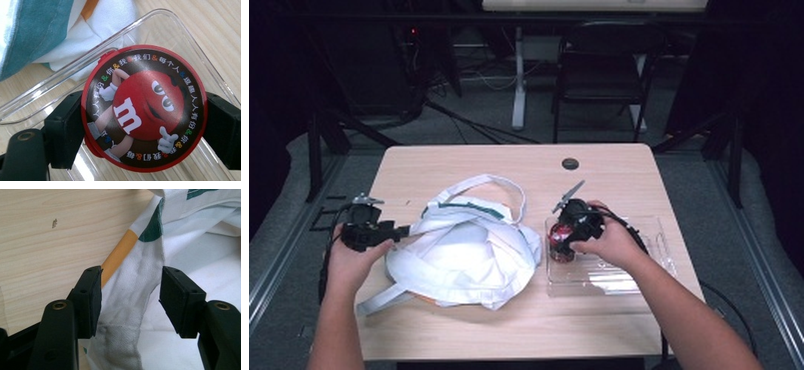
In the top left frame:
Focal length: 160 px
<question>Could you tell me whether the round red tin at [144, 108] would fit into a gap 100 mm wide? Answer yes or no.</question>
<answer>yes</answer>
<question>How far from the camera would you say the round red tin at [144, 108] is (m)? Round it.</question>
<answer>0.07</answer>
